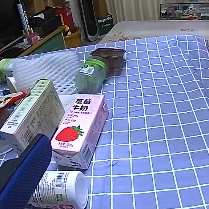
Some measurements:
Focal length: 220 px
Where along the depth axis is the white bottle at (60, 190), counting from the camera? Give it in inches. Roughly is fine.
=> 9 in
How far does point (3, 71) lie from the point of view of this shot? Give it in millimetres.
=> 527 mm
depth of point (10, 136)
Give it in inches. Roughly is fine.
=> 11 in
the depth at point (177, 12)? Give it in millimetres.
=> 2358 mm
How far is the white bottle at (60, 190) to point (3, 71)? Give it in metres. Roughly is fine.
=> 0.40 m
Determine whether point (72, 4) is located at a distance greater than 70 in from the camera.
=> Yes
